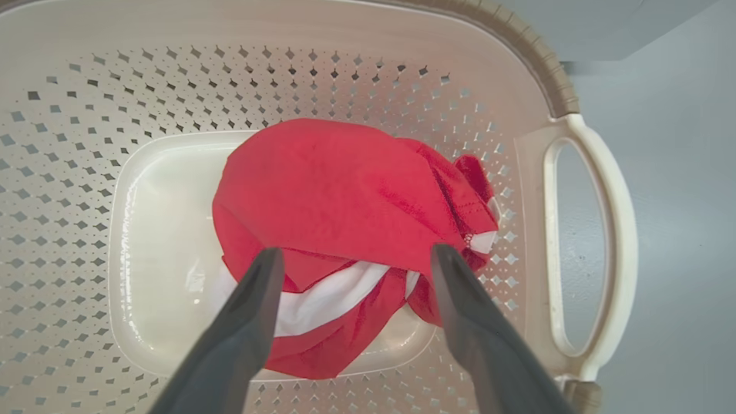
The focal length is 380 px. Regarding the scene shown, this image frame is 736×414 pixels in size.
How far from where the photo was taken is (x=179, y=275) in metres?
0.231

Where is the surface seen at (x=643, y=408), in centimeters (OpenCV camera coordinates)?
(25.8, 18.8, 34.3)

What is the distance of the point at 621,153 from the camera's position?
0.341 m

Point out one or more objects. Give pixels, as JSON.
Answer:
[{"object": "cream basket", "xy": [231, 19]}]

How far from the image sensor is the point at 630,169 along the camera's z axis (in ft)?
1.127

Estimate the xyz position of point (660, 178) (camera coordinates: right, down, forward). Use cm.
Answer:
(27.5, -2.7, 35.3)

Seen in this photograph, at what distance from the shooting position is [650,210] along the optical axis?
349 mm

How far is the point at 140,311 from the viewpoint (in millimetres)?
225

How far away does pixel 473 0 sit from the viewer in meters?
0.141

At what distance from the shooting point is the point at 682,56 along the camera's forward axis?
1.187 ft

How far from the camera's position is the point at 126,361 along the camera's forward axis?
20.6 centimetres
